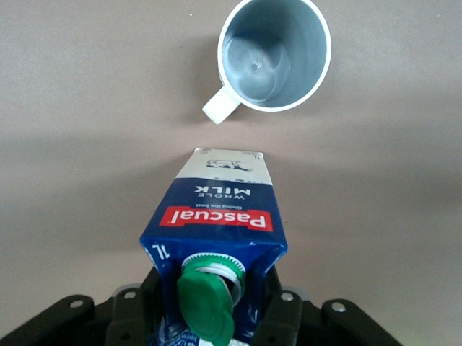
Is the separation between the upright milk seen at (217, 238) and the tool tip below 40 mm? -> No
